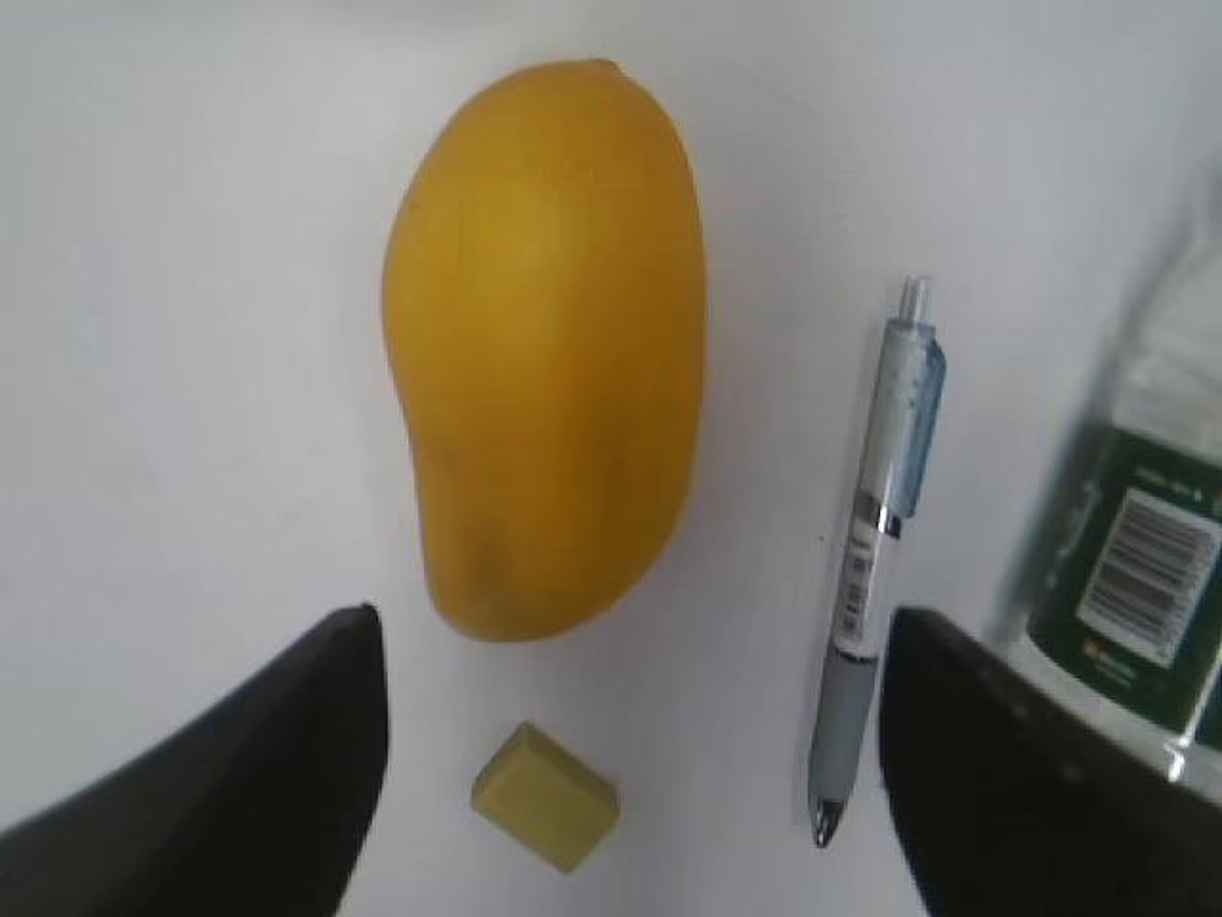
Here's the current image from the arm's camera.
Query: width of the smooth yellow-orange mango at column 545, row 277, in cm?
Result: 6.2
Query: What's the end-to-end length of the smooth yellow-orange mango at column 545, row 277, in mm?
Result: 110
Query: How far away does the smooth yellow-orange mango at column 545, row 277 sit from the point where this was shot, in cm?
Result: 16.3
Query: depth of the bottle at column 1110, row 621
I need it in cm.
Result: 20.1
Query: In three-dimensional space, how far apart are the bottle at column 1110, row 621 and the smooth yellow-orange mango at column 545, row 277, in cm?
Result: 14.0
